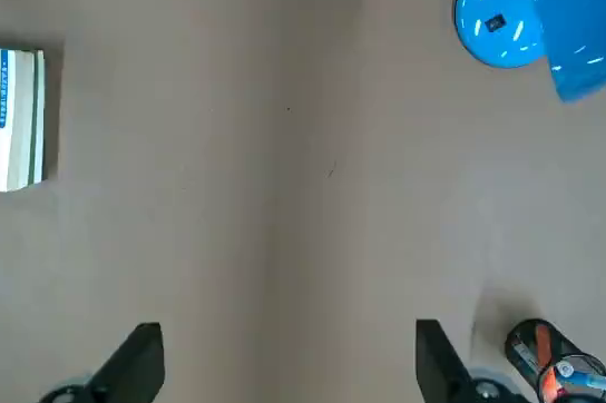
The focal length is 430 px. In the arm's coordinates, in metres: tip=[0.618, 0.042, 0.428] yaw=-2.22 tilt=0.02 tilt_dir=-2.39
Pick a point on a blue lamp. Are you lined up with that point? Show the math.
Blue lamp: pixel (580, 0)
Spot straight below the gripper: (303, 175)
Offset right in the picture ≈ 0.163 m
Offset up in the picture ≈ 0.140 m
Picture right, in the arm's axes = (cos(yaw), sin(yaw)) = (cos(-2.22), sin(-2.22)) = (-0.605, -0.797)
Picture up, in the arm's axes = (-sin(yaw), cos(yaw)) = (0.797, -0.605)
Move = offset right · picture right + offset up · picture up = 0.163 · (-0.605, -0.797) + 0.140 · (0.797, -0.605) = (0.013, -0.215) m
New position = tip + move = (0.618, 0.042) + (0.013, -0.215) = (0.631, -0.173) m
Length of the move = √(0.013² + (-0.215)²) = 0.215 m
Lined up (within 0.02 m)? 0.215 ≥ 0.02, so no
